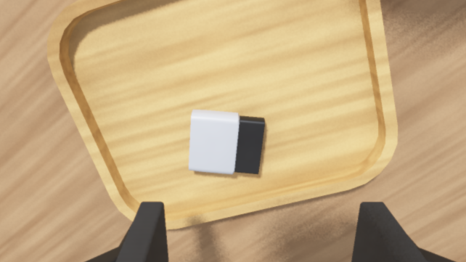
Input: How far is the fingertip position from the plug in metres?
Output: Distance is 0.040 metres.
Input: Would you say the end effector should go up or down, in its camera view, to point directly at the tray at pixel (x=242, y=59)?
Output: It has to go up to point at the tray.
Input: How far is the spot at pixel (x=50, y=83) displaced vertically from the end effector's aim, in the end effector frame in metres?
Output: Target offset 0.039 metres up.
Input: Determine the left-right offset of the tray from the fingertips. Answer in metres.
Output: It comes to 0.005 metres to the left.
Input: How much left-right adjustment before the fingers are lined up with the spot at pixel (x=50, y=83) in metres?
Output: Probably 0.088 metres to the left.
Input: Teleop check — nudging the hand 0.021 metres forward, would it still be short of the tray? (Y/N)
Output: Y
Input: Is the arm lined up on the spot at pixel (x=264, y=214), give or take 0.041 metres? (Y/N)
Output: Y
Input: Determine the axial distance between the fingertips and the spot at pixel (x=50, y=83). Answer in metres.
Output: 0.048 metres ahead.
